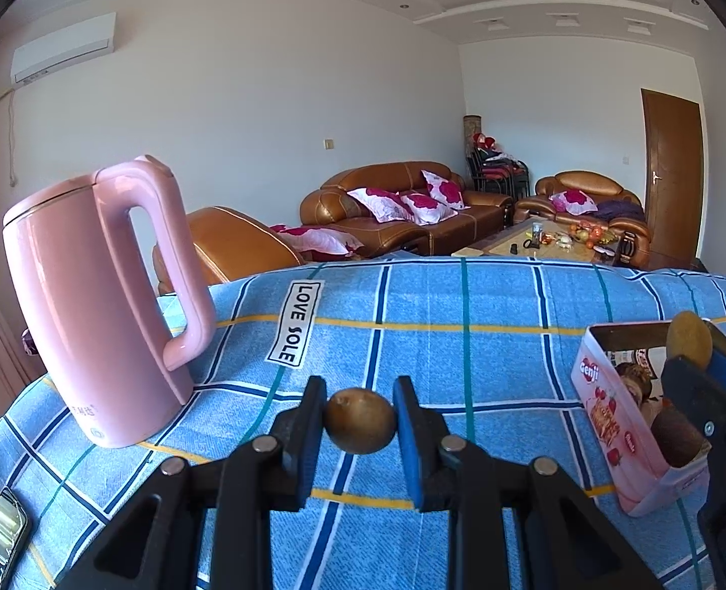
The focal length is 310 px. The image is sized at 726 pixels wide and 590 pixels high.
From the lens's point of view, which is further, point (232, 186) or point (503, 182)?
point (503, 182)

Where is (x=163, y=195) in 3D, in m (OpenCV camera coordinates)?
(-0.134, -0.069, 0.169)

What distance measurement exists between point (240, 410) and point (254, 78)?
99.16 inches

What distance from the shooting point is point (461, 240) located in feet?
7.76

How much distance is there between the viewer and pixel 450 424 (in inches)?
7.80

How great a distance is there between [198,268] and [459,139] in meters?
4.42

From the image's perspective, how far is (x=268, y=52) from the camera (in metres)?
1.84

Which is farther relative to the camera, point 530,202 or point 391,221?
point 530,202

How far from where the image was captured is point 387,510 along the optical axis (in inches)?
5.61

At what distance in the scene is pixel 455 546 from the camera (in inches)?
1.78

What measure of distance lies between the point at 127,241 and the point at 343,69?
3013 mm

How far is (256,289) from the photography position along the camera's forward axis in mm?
326

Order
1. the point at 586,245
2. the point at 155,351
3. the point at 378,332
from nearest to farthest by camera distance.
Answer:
the point at 155,351, the point at 378,332, the point at 586,245

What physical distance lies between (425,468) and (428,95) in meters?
4.09

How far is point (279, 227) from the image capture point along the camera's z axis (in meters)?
1.83

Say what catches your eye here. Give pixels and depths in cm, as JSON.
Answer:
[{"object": "small brown round fruit", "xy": [360, 420], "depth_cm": 9.9}, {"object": "pink kettle", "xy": [96, 306], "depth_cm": 16.0}, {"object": "low table", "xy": [501, 242], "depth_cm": 159.9}, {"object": "blue checked tablecloth", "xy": [417, 345], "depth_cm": 26.1}]

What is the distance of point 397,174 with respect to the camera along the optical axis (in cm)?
274.5

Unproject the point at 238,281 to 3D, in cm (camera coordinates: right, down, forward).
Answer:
(-15.0, -1.7, 34.9)
